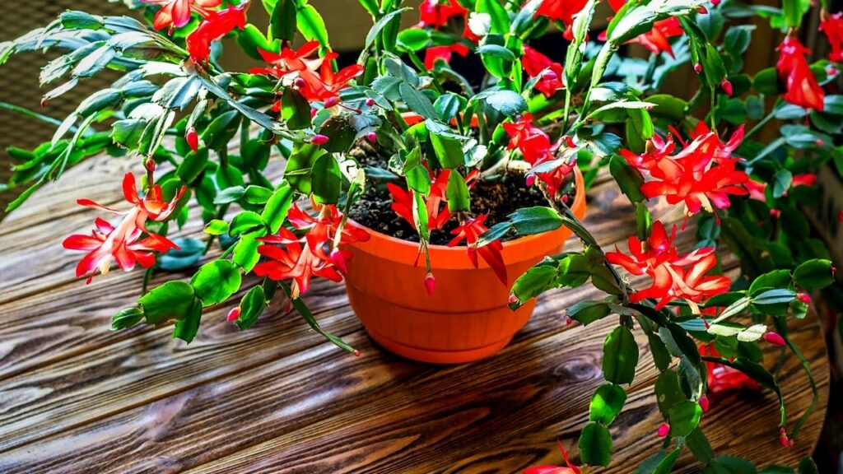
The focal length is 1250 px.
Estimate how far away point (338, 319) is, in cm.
114.4
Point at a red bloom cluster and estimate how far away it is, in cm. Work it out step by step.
Location: (693, 169)
Edges: (627, 161), (745, 173)
Size in the image = √((745 − 627)² + (173 − 161)²) = 119 px
Actual size ≈ 8.4 cm
Depth = focal length × actual size / size in the image = 1250 × 8.4 / 119 = 88.2 cm
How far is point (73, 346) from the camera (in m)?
1.115
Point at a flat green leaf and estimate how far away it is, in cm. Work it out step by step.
Location: (620, 356)
Edges: (618, 383), (621, 326)
Size in the image = √((621 − 618)² + (383 − 326)²) = 57 px
Actual size ≈ 4.2 cm
Depth = focal length × actual size / size in the image = 1250 × 4.2 / 57 = 92.1 cm
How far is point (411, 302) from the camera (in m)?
1.012
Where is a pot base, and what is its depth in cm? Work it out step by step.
Location: (437, 354)
Edges: (369, 334), (505, 346)
Size in the image = √((505 − 369)² + (346 − 334)²) = 137 px
Actual size ≈ 11.8 cm
Depth = focal length × actual size / size in the image = 1250 × 11.8 / 137 = 107.7 cm
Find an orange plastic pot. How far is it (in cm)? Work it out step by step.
Location: (454, 299)
Edges: (356, 312), (561, 248)
Size in the image = √((561 − 356)² + (312 − 248)²) = 215 px
Actual size ≈ 17.5 cm
Depth = focal length × actual size / size in the image = 1250 × 17.5 / 215 = 101.7 cm
